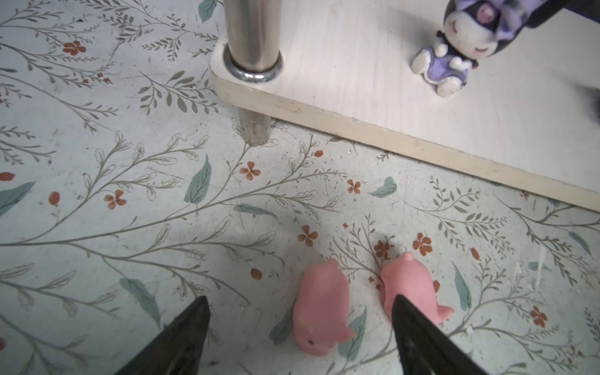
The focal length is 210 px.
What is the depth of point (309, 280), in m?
0.124
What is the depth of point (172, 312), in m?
0.122
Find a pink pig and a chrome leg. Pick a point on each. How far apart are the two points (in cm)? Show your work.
Pink pig: at (322, 307), depth ≈ 11.6 cm
Chrome leg: at (253, 17), depth ≈ 8.4 cm
Gap across the image ≈ 12.9 cm
Depth gap = 11.6 - 8.4 = 3.2 cm
Straight-line distance = sqrt(gap across the image^2 + depth gap^2) = sqrt(12.9^2 + 3.2^2) = 13.3 cm
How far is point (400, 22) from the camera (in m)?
0.148
